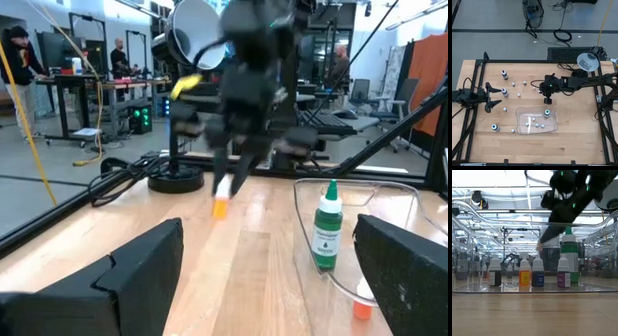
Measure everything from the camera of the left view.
the tiny orange bottle at 220,200 fingertip range = 24 cm
